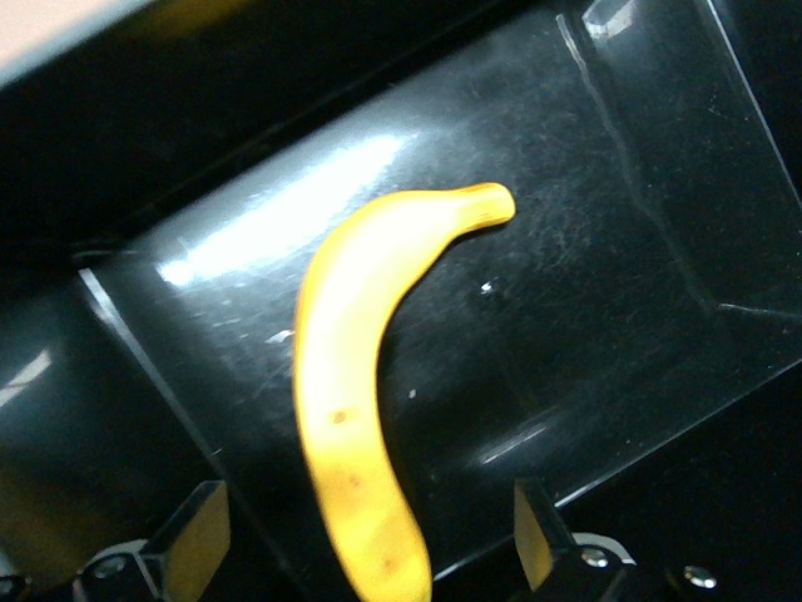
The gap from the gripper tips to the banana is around eight centimetres.
